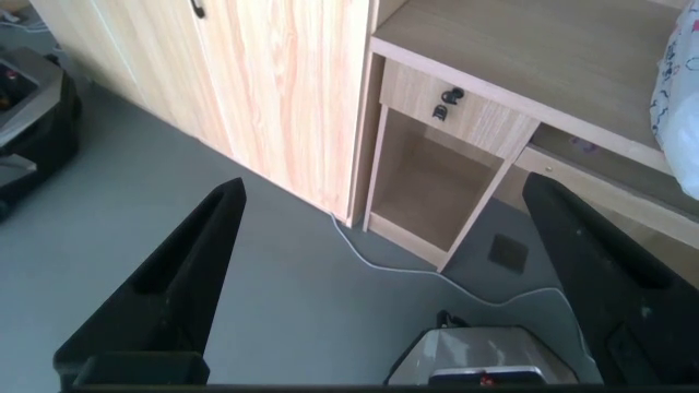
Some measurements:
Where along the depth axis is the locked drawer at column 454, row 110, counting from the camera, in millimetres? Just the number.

636

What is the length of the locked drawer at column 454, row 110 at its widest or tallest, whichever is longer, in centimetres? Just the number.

27.4

